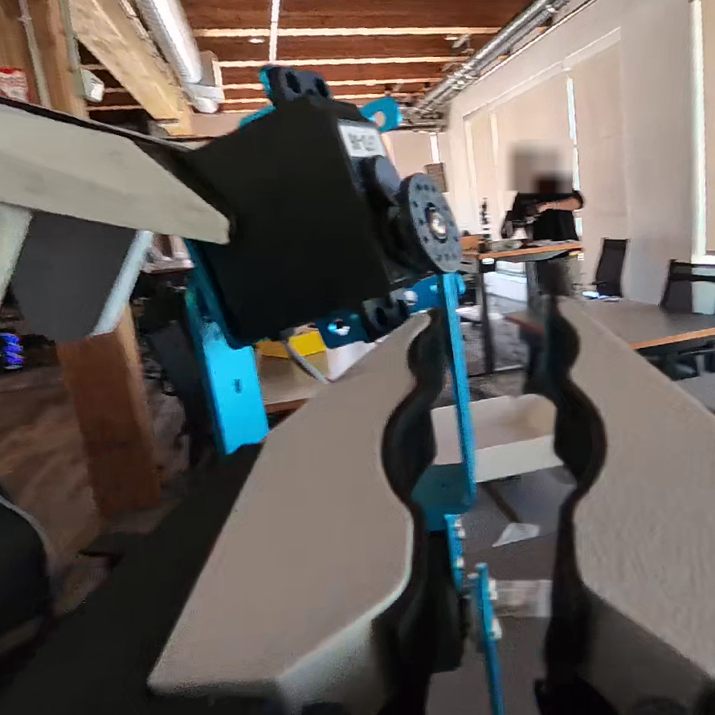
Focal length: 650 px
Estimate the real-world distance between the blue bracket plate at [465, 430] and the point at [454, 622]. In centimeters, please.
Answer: 4.5 centimetres.
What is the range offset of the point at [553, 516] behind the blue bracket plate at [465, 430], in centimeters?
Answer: 118.5 centimetres.
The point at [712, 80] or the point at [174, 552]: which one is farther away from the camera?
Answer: The point at [712, 80].
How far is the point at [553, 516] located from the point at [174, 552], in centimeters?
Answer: 137.8 centimetres.
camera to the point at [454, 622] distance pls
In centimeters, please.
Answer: 14.8 centimetres.
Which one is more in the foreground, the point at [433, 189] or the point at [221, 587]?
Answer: The point at [221, 587].
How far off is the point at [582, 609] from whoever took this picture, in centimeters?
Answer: 6.7 centimetres.
